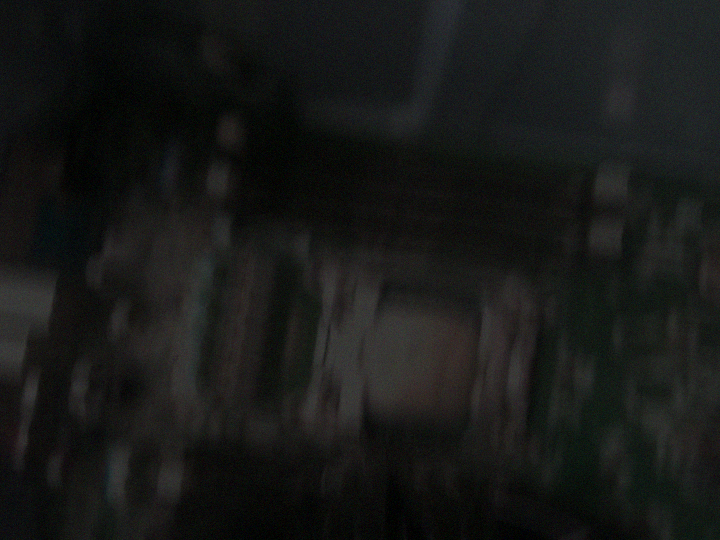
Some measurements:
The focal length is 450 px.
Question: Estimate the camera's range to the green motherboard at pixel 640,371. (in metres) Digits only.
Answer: 0.179

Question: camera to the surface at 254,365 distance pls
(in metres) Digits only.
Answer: 0.181

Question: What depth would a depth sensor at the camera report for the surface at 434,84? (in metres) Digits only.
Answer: 0.150

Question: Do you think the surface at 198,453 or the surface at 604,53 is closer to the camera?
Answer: surface at 604,53

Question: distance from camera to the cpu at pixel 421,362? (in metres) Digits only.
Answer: 0.174

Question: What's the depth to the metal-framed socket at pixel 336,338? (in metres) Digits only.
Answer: 0.180

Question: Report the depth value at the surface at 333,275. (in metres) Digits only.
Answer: 0.183

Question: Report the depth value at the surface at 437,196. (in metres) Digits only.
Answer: 0.186

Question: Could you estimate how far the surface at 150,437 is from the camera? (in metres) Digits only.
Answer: 0.184

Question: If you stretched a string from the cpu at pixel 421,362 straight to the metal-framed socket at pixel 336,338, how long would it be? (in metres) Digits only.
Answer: 0.035

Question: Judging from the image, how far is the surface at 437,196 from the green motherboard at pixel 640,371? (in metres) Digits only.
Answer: 0.109

